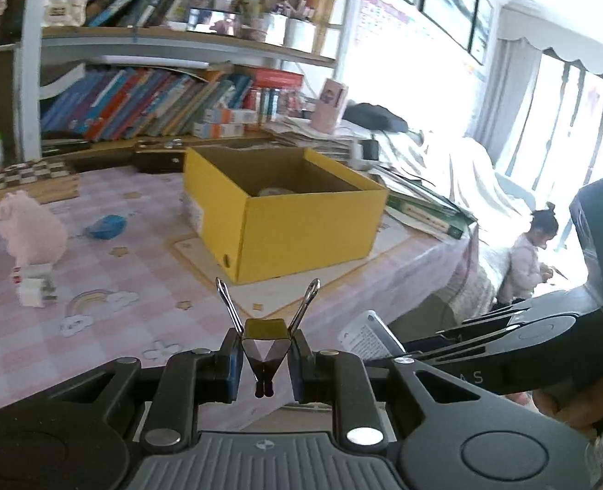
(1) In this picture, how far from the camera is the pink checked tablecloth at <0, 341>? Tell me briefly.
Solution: The depth of the pink checked tablecloth at <0, 341> is 0.238 metres.
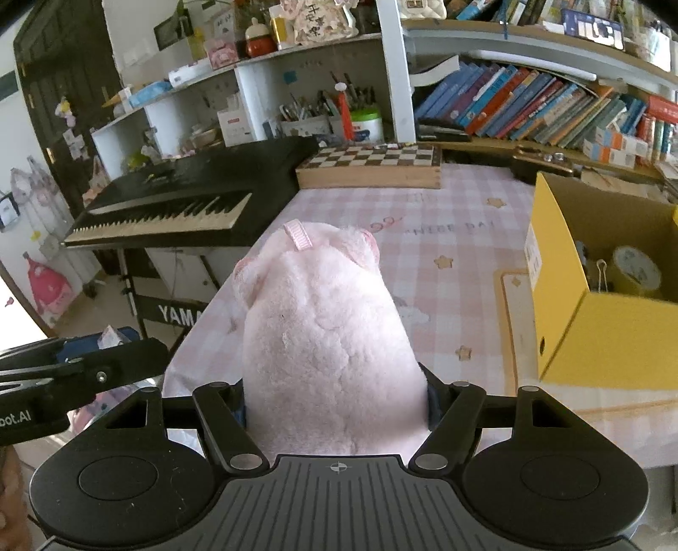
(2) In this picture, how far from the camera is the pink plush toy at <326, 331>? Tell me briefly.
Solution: The depth of the pink plush toy at <326, 331> is 0.084 metres.
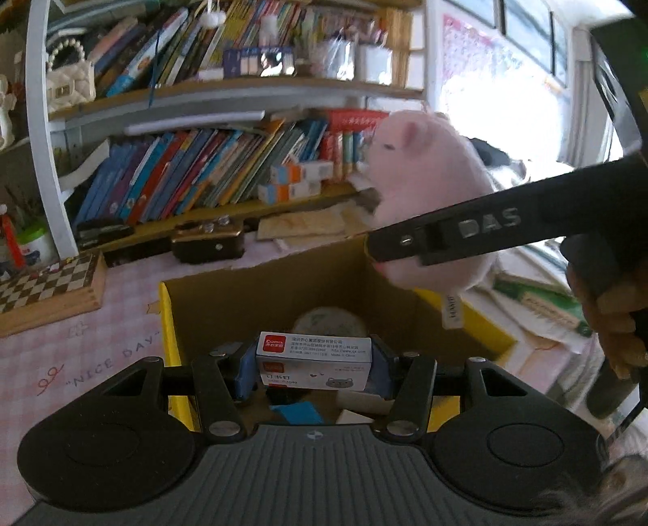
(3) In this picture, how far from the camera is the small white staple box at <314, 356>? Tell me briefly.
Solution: The depth of the small white staple box at <314, 356> is 0.121 metres.
